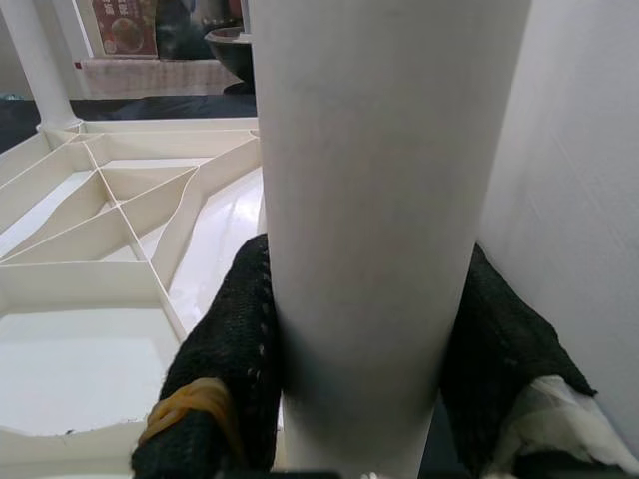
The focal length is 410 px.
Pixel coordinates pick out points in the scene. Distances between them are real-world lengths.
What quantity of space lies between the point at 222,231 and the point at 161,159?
0.690 ft

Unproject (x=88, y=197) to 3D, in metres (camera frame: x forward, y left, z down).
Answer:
(0.378, 0.215, -0.036)

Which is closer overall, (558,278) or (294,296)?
(294,296)

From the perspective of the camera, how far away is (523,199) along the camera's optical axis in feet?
1.207

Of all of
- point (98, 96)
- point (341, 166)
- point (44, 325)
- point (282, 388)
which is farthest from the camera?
point (98, 96)

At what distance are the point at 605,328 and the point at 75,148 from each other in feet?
1.757

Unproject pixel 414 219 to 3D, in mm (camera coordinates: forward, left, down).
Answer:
(52, -12, -2)

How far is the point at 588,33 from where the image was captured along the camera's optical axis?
0.920ft

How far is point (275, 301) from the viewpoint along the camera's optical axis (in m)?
0.067

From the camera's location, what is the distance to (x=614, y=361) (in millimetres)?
265

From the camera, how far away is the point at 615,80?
10.22 inches

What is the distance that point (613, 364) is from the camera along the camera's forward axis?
266mm

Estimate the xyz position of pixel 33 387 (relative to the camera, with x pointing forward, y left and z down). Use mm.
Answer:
(217, 152, 81)

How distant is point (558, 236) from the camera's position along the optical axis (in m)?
0.322

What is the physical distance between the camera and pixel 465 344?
0.218 ft

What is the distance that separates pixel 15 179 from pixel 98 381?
280 millimetres

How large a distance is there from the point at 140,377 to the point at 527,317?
21.6 centimetres

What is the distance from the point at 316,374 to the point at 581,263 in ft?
0.984

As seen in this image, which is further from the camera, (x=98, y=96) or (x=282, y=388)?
(x=98, y=96)

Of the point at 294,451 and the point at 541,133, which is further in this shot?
the point at 541,133

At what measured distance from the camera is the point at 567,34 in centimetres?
30.0

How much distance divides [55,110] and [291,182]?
21.21 inches

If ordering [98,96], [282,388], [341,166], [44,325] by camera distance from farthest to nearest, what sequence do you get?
[98,96], [44,325], [282,388], [341,166]
